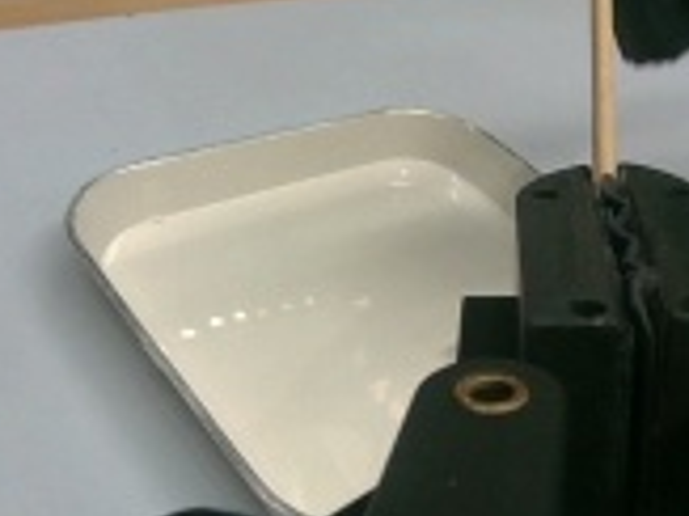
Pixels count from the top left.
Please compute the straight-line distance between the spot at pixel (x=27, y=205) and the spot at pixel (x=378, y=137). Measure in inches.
I'd say 4.6 inches.
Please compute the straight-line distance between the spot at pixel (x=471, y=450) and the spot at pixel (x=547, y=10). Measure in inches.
I'd say 18.0 inches.
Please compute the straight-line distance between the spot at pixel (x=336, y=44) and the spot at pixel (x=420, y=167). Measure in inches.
I'd say 4.0 inches.
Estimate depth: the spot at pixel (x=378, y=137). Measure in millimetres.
Looks like 339 millimetres.
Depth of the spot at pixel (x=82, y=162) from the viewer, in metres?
Depth: 0.322 metres.
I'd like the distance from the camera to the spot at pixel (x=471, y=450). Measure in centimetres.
Depth: 6.6 centimetres.
